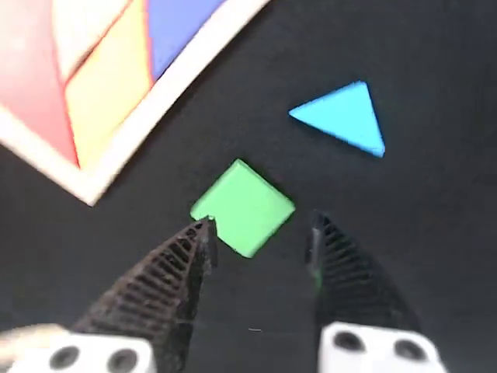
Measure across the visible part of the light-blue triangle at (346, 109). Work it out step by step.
True span: about 2.6 cm
Edges: (334, 136), (360, 81)
Apparent span = sqrt((360 - 334)^2 + (136 - 81)^2) = 61 px
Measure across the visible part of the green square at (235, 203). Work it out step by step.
True span: about 3.8 cm
Edges: (212, 185), (272, 234)
Apparent span = sqrt((272 - 212)^2 + (234 - 185)^2) = 77 px
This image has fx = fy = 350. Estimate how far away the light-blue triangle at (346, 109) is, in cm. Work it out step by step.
Distance from the camera = focal length * true span / apparent span = 350 * 2.6 / 61 = 14.9 cm
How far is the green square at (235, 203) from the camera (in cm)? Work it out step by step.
Distance from the camera = focal length * true span / apparent span = 350 * 3.8 / 77 = 17.3 cm
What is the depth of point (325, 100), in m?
0.153
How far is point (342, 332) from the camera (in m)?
0.079
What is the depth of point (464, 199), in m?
0.182
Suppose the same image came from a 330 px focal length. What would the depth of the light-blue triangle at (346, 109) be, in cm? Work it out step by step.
Distance from the camera = focal length * true span / apparent span = 330 * 2.6 / 61 = 14.1 cm
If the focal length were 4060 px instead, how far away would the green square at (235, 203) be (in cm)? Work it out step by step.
Distance from the camera = focal length * true span / apparent span = 4060 * 3.8 / 77 = 200.4 cm
